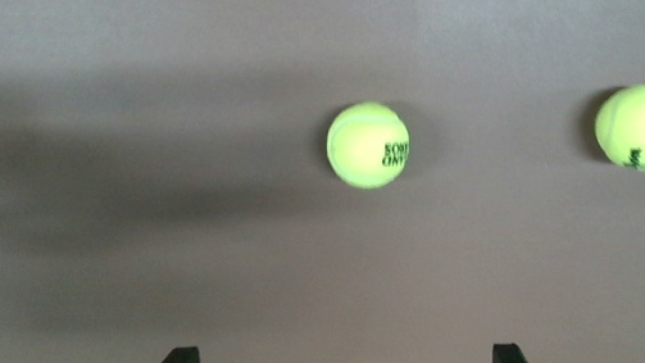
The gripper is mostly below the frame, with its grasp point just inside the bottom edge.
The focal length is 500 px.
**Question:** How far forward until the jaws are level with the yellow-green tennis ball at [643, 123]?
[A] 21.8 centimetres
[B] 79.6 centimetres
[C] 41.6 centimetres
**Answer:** A

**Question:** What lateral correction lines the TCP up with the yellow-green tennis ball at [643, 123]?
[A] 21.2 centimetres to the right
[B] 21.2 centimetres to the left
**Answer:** A

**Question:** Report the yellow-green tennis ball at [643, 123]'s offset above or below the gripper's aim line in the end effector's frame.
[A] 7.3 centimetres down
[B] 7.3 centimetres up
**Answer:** B

